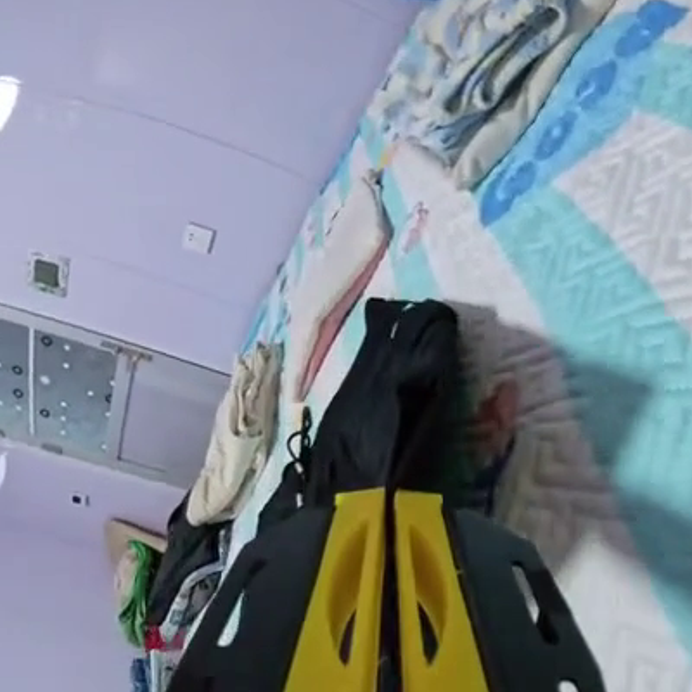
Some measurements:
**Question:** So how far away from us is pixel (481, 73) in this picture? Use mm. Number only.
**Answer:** 439

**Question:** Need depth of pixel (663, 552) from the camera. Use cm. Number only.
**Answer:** 14.7

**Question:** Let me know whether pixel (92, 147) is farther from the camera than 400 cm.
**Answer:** no

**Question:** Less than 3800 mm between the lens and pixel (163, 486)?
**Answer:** yes

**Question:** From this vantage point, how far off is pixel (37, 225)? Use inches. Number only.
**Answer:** 67.0

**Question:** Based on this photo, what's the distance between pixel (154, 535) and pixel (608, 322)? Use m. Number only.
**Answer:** 3.095

